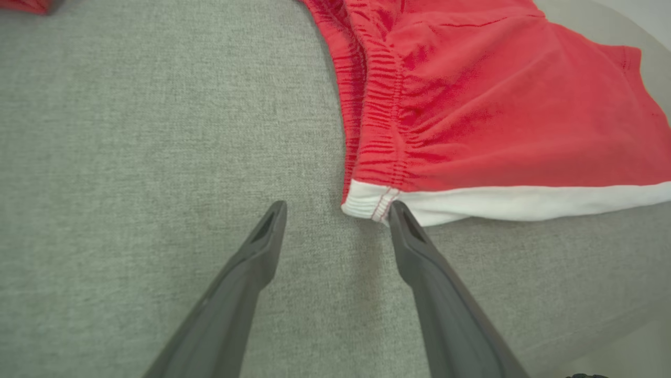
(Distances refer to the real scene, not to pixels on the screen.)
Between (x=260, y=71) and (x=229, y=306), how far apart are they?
0.358ft

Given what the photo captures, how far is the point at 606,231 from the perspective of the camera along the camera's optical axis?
5.95 inches

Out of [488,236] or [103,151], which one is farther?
[488,236]

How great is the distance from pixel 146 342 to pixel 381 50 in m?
0.153

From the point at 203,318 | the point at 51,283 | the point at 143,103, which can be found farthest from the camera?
the point at 143,103

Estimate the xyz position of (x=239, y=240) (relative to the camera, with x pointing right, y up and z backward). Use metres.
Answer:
(-0.037, -0.024, -0.101)

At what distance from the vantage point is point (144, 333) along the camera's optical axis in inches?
3.40

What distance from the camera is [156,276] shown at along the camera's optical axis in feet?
0.301

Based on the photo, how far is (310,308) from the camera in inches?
4.00

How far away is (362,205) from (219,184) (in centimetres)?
6.0

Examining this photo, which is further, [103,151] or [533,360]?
[533,360]

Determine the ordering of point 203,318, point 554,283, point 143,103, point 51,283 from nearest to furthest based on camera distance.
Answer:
point 203,318, point 51,283, point 143,103, point 554,283

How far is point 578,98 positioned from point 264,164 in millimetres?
219

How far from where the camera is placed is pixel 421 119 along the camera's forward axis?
132 mm

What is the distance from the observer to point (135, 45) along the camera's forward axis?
0.121 m

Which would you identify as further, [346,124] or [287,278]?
[346,124]

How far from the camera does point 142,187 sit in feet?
0.324

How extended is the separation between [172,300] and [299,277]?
0.151 ft

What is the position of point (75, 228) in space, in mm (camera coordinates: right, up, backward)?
(-94, -17, -89)

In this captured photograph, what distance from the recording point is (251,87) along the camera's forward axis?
0.124m

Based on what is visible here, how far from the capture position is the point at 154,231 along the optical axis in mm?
96

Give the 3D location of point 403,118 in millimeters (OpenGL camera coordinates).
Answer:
(35, 31, -127)
